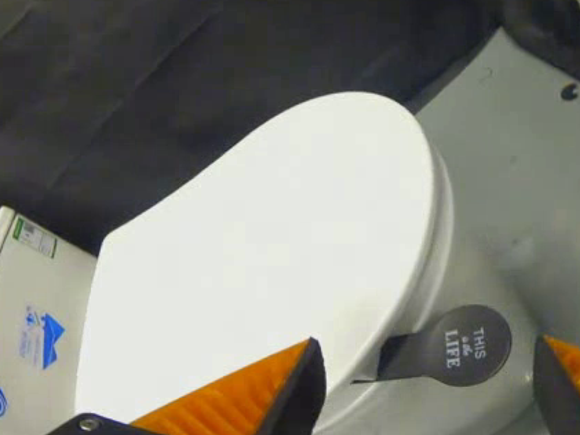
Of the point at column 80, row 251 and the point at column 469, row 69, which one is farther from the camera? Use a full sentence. Ranking the point at column 469, row 69 and the point at column 80, row 251 by depth, the farther comes out as the point at column 469, row 69.
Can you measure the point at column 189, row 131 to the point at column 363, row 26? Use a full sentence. The 3D distance between the point at column 189, row 131 and the point at column 363, row 26 comes to 53.9 centimetres.
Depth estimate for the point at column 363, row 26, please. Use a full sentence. From the lens, the point at column 363, row 26 is about 104.5 centimetres away.
